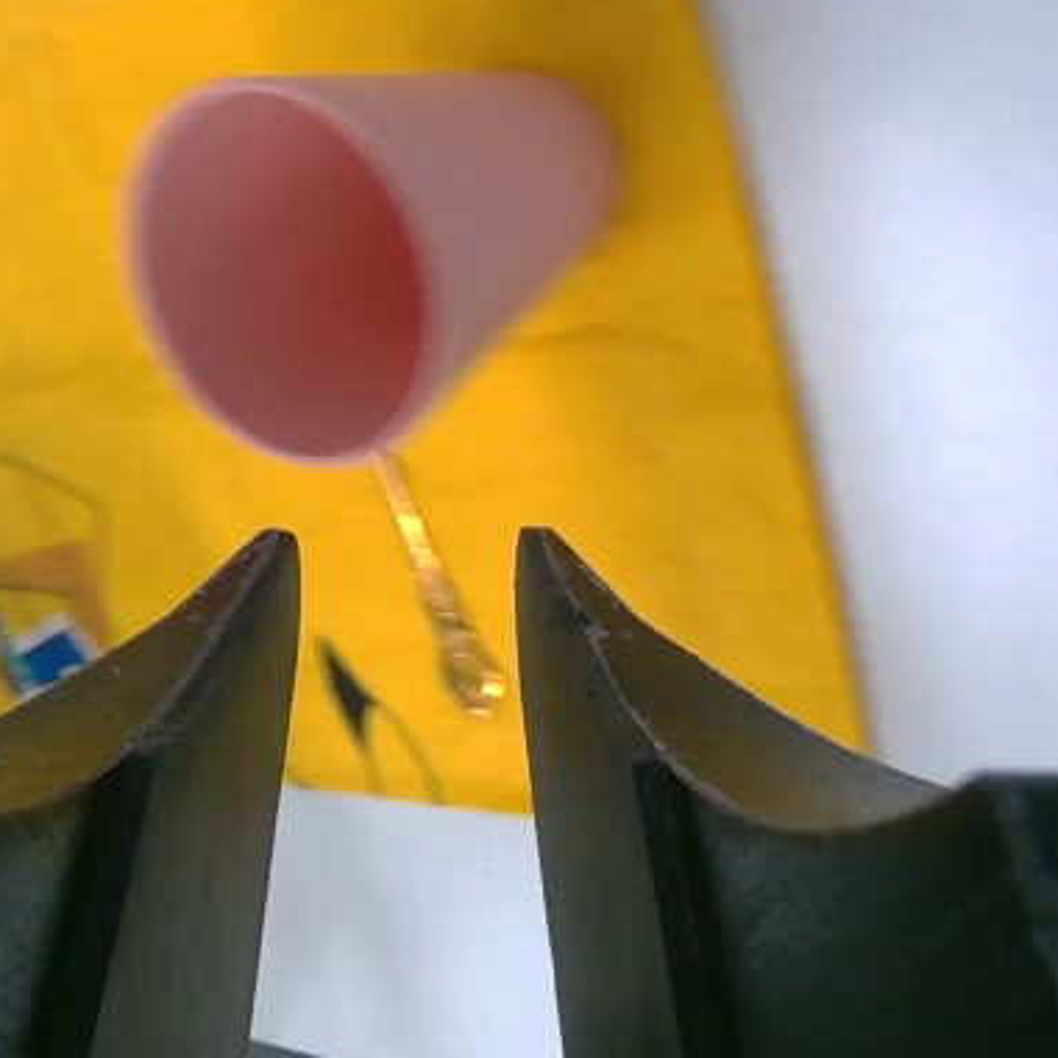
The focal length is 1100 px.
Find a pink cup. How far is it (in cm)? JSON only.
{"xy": [335, 235], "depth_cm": 29.2}
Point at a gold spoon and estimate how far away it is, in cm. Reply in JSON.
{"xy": [471, 675], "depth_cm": 42.4}
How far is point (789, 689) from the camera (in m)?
0.352
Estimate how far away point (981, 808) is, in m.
0.035
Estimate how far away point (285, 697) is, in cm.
13.6
